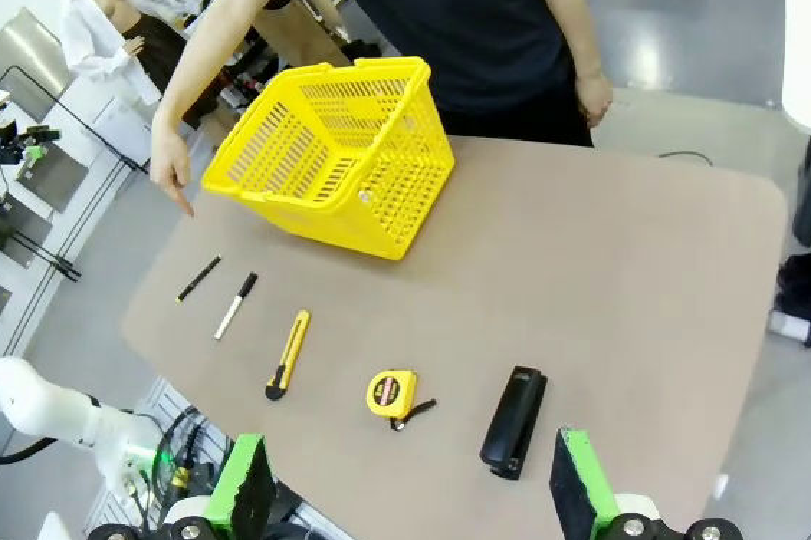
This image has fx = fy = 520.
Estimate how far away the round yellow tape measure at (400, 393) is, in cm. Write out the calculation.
Physical size ~ 6.5 cm
Edges: (374, 413), (417, 381)
Size in pixels = sqrt((417 - 374)**2 + (413 - 381)**2) = 54 px
Distance = focal length * physical size / size in pixels = 520 * 6.5 / 54 = 62.6 cm
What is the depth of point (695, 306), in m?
0.52
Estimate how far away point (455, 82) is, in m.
0.90
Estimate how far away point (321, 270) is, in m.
0.84
